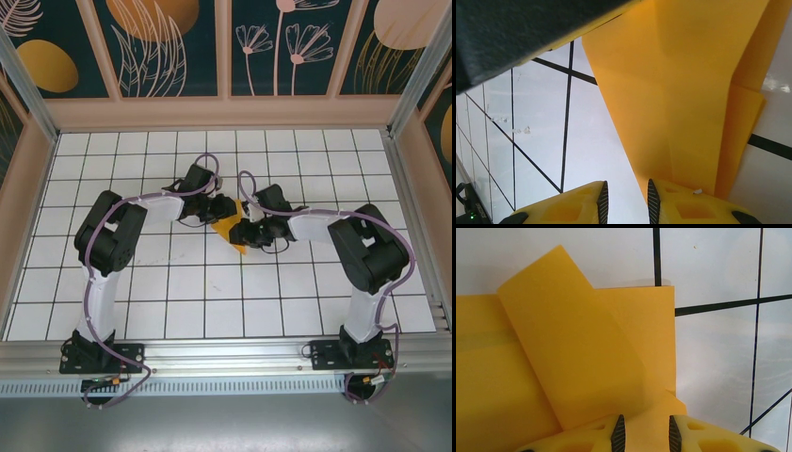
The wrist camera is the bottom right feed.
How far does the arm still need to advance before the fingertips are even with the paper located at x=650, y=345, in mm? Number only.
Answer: 19
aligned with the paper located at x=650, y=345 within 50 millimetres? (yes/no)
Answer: yes
